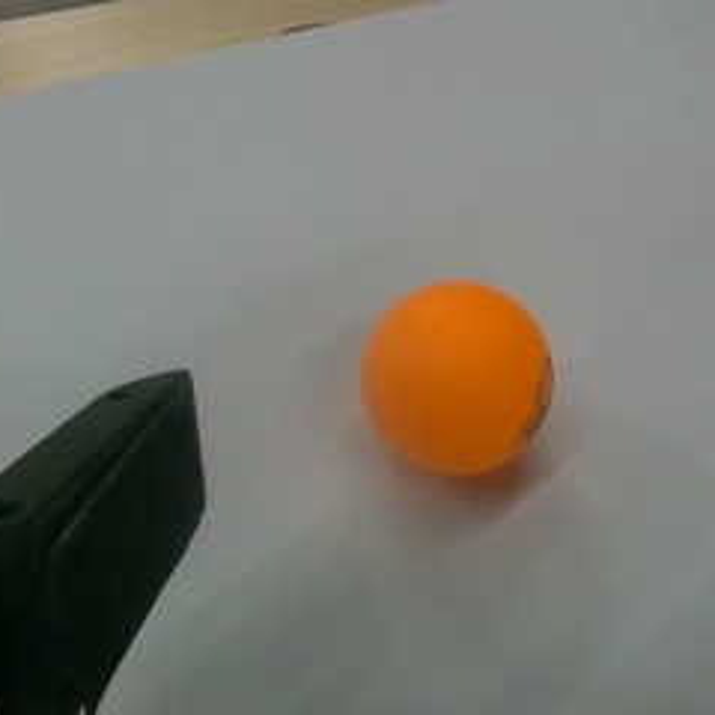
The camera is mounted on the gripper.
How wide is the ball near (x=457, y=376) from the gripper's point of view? 0.037 m
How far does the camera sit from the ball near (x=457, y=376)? 0.120 m
